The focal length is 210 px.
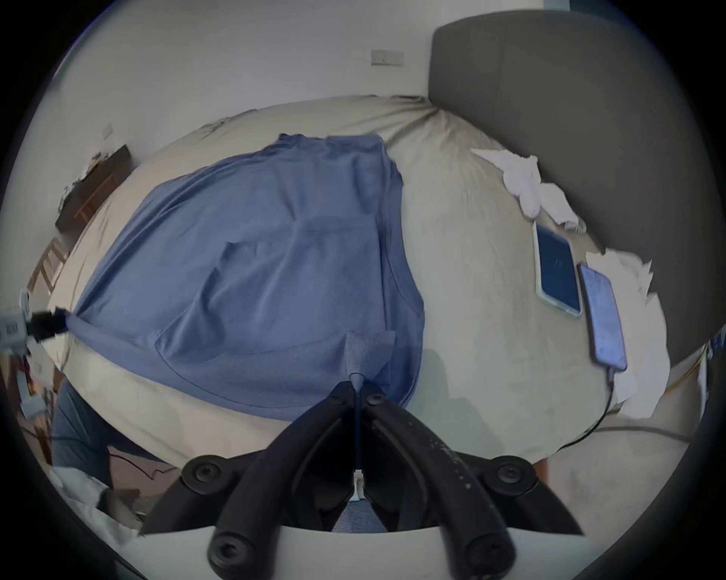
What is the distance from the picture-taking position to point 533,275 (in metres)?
0.20

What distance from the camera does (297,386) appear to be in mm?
144

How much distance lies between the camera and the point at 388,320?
0.17 meters

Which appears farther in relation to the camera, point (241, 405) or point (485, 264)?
point (485, 264)

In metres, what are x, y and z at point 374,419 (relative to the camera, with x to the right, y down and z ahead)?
(0.004, 0.050, 0.074)

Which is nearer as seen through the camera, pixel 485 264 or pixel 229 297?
pixel 229 297

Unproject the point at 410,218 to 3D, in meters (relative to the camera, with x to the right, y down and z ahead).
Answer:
(0.056, -0.086, 0.244)

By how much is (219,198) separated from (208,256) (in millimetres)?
146

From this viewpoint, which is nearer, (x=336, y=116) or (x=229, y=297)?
(x=229, y=297)

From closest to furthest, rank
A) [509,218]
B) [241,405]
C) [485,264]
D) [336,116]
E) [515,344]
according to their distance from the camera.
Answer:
[241,405] → [515,344] → [485,264] → [509,218] → [336,116]

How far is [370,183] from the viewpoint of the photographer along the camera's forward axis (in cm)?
28.1

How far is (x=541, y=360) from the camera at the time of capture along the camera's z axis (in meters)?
0.15

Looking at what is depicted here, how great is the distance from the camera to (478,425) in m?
0.13

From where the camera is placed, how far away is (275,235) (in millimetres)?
228

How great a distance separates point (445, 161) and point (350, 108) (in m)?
0.59

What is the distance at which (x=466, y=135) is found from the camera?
0.47 m

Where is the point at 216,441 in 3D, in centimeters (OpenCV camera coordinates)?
(-12.0, 12.4, 12.0)

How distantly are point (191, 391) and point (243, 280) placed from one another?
0.385ft

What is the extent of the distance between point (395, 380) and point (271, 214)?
0.24 meters

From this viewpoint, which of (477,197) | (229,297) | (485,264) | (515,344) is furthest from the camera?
(477,197)

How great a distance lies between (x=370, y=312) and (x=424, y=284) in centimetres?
6.0

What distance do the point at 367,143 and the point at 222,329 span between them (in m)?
0.39

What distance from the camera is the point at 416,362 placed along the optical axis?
0.507 ft
